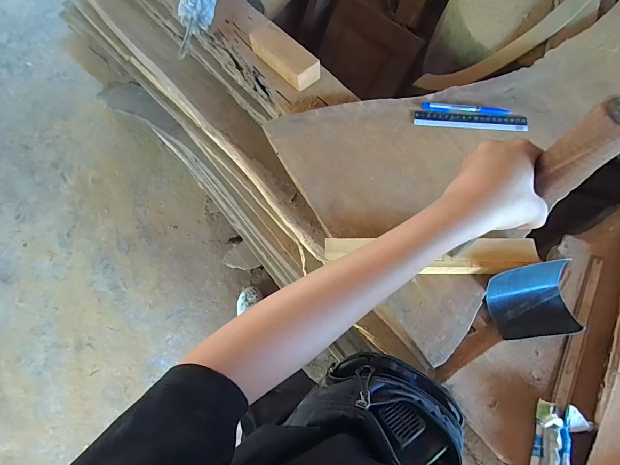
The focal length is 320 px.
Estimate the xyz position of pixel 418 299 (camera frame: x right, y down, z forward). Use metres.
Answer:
(0.151, 0.094, 0.446)

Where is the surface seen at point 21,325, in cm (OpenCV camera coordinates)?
(-116.1, 37.4, 127.9)

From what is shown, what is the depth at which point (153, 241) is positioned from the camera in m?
1.357

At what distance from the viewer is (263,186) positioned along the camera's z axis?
70.2 centimetres

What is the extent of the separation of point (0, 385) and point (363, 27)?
6.047ft

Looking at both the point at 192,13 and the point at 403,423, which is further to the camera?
the point at 192,13

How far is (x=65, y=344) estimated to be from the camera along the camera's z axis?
1.262 metres

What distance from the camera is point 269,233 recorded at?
2.886 feet

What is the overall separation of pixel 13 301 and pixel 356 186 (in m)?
1.577

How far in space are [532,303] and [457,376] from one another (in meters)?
0.151

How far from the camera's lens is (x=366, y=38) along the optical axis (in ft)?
3.171

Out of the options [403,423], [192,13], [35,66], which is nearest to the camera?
[403,423]

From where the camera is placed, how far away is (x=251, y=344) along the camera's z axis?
0.205 m

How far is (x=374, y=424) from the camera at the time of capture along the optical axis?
1.092 feet

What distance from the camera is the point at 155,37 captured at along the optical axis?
2.885 feet

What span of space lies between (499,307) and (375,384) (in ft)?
0.729

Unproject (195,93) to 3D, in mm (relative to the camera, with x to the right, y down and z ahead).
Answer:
(-292, -354, 807)

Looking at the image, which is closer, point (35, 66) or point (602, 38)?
point (602, 38)

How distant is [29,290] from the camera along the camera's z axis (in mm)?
1340

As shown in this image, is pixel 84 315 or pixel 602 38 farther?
pixel 84 315

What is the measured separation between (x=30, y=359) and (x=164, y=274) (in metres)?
0.594

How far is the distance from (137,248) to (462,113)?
131.1 centimetres

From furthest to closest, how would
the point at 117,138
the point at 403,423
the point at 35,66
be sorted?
the point at 35,66
the point at 117,138
the point at 403,423
